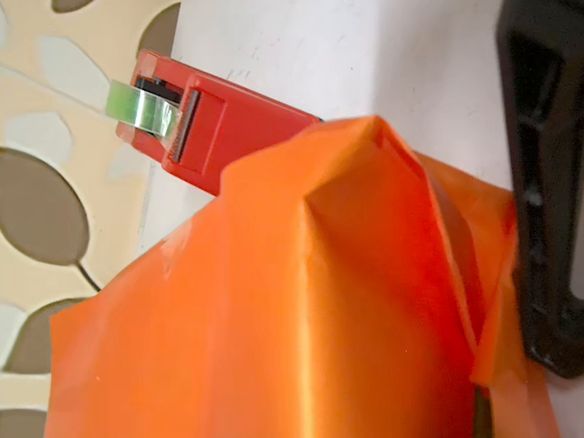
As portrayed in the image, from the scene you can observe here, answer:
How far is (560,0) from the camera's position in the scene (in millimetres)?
53

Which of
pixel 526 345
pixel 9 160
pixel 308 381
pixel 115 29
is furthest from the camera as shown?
pixel 115 29

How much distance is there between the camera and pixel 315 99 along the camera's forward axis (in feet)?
0.903

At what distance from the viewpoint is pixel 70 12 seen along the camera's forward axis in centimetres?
58.6

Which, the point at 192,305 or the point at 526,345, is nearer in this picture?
the point at 526,345

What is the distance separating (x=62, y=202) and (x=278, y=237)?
1.665 ft

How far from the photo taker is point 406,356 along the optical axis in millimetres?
85

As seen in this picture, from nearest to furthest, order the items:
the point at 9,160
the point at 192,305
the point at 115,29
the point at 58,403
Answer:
the point at 192,305
the point at 58,403
the point at 9,160
the point at 115,29

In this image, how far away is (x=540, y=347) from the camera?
0.322ft

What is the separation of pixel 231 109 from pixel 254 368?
0.168 m

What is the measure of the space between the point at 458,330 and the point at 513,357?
1.5 centimetres

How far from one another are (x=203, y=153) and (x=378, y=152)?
0.501 feet

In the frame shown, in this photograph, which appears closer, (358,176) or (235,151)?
(358,176)

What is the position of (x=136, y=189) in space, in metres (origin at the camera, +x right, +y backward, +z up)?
(-0.166, -0.584, 0.026)

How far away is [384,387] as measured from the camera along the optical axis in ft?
0.261

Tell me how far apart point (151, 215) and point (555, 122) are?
493mm

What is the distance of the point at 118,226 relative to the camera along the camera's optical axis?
0.566m

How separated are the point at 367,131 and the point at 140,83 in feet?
0.769

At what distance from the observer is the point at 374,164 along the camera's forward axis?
9.1 cm

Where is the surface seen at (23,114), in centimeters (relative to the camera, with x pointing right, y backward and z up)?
(-25.0, -54.5, 9.0)

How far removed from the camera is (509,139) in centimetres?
7.2

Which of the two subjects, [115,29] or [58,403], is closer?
[58,403]

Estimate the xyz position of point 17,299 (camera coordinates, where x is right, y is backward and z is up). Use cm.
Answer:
(-25.2, -51.0, -7.9)
